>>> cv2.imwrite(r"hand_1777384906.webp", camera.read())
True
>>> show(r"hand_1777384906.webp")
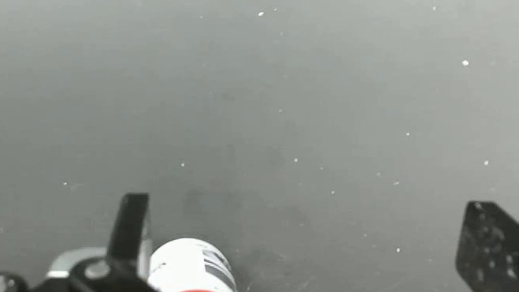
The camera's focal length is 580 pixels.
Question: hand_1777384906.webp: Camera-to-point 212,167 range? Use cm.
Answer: roughly 33.3 cm

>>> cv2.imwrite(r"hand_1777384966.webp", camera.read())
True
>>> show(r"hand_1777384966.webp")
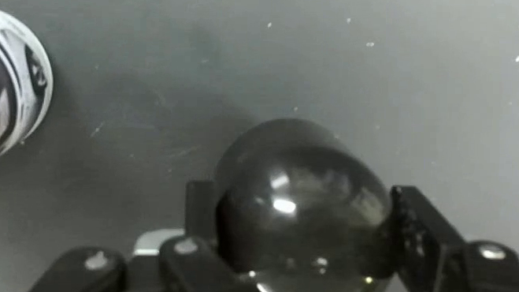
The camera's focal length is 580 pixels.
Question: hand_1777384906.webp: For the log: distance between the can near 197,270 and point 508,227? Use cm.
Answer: roughly 16.6 cm

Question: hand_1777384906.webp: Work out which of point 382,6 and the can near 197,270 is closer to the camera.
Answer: the can near 197,270

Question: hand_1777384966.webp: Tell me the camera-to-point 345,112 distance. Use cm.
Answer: roughly 22.4 cm

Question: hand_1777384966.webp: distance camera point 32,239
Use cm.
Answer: roughly 22.7 cm

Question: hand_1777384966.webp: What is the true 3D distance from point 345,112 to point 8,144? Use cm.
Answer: roughly 12.2 cm

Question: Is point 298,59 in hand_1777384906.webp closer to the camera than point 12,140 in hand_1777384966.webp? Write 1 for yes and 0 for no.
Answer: 0

